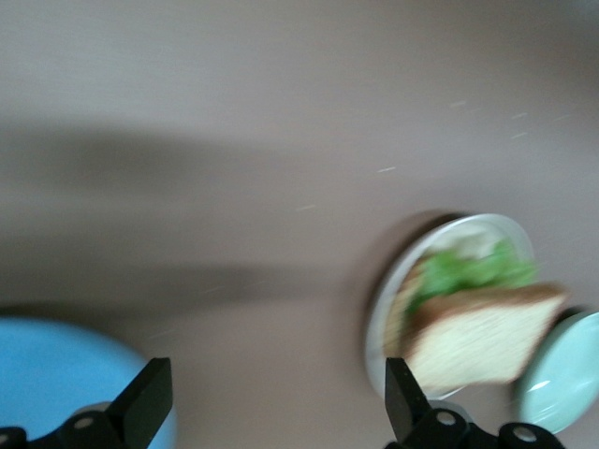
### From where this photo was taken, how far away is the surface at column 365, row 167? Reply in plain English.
The depth of the surface at column 365, row 167 is 28.9 cm.

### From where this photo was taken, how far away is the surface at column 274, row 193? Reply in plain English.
The depth of the surface at column 274, row 193 is 26.2 cm.

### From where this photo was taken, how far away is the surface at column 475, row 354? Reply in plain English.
The depth of the surface at column 475, row 354 is 34.0 cm.

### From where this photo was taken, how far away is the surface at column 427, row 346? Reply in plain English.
The depth of the surface at column 427, row 346 is 31.6 cm.

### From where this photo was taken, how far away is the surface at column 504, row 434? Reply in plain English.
The depth of the surface at column 504, row 434 is 9.7 cm.

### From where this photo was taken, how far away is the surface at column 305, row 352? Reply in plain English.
The depth of the surface at column 305, row 352 is 31.5 cm.

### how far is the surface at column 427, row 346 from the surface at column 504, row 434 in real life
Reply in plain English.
In the real scene, the surface at column 504, row 434 and the surface at column 427, row 346 are separated by 23.1 cm, point to point.

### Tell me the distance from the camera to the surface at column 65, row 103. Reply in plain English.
The surface at column 65, row 103 has a depth from the camera of 19.5 cm.

